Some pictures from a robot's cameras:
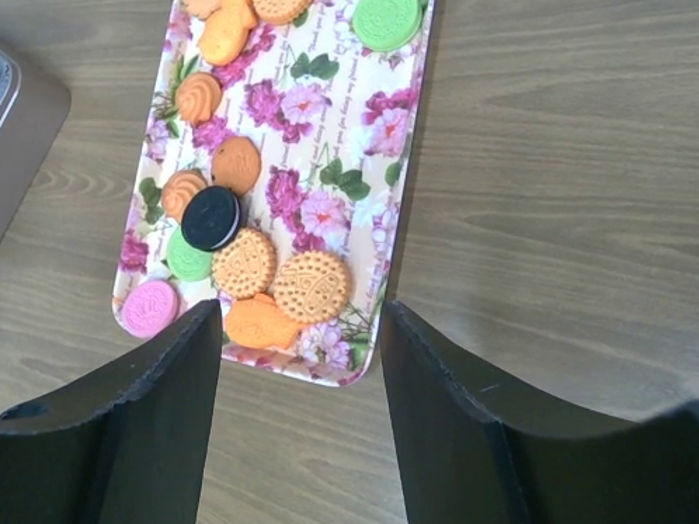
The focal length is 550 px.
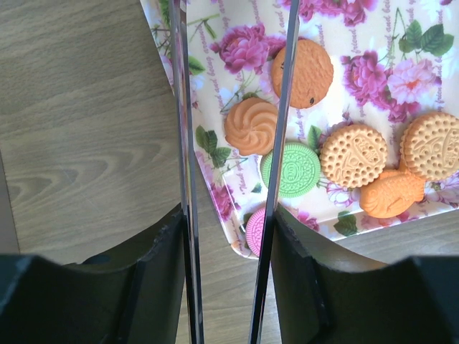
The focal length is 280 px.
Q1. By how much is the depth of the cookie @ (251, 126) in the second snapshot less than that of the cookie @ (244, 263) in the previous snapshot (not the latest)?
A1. 17.9 cm

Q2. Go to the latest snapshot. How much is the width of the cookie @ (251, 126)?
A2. 3.5 cm

